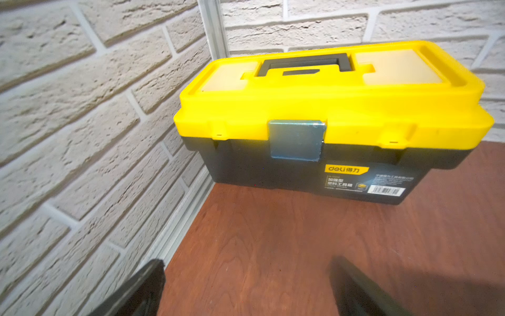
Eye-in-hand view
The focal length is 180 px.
Q: Say the move that gets the fingers lined up with the yellow-lidded black toolbox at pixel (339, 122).
A: You point straight at the yellow-lidded black toolbox after moving 10.0 cm right and 3.6 cm up.
Q: How far forward is the yellow-lidded black toolbox, measured from the fingertips along where the gripper points?
A: The fingertips would draw level with the yellow-lidded black toolbox after a forward move of 13.2 cm.
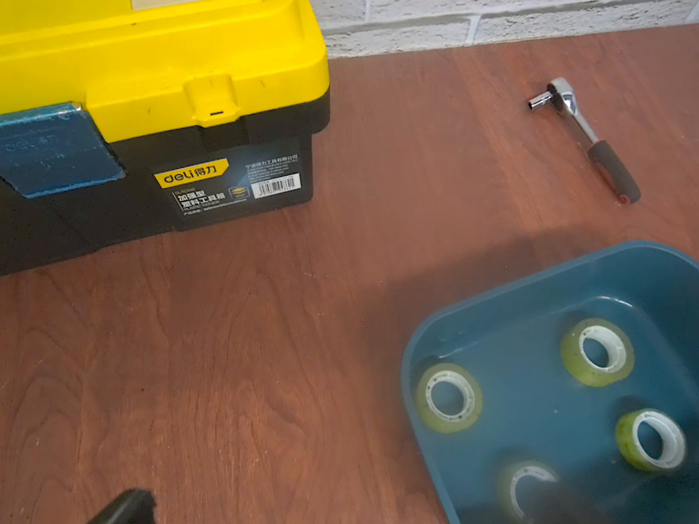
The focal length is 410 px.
Q: Say the move that gets the fingers lined up with the toolbox at pixel (53, 78).
A: You point straight at the toolbox at pixel (53, 78) after moving 16.3 cm left and 7.4 cm up.
Q: How far forward is the toolbox at pixel (53, 78), measured from the fingertips along where the gripper points?
A: The fingertips would draw level with the toolbox at pixel (53, 78) after a forward move of 18.2 cm.
